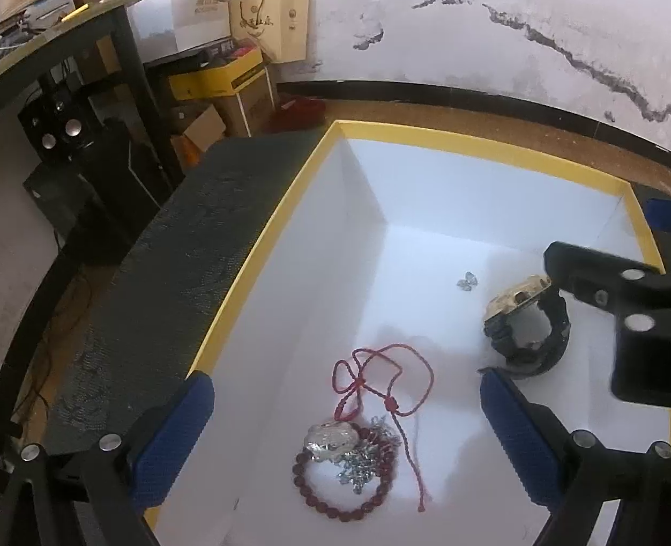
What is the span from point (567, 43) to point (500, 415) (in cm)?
164.7

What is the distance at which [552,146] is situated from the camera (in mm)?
1142

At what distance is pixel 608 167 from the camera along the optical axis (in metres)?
1.056

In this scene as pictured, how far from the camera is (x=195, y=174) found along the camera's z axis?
39.9 cm

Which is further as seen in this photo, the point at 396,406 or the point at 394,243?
the point at 394,243

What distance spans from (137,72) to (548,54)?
5.085ft

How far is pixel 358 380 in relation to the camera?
0.728ft

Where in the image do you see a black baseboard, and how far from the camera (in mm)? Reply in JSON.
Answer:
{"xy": [450, 97], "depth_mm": 1313}

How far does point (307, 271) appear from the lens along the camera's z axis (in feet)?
0.756

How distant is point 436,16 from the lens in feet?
3.347

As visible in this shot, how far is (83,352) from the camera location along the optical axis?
9.83 inches

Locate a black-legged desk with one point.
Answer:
[75, 33]

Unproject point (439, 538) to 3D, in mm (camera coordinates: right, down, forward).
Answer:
(64, 168, 149)

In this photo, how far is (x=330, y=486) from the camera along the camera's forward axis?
17.9 centimetres

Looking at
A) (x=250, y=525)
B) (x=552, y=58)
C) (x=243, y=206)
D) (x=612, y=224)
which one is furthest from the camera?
(x=552, y=58)

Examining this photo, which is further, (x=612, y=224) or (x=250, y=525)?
(x=612, y=224)

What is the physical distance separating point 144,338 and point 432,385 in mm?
245

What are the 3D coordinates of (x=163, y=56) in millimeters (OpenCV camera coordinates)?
(-578, -722, 805)

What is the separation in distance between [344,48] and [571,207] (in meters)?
1.421
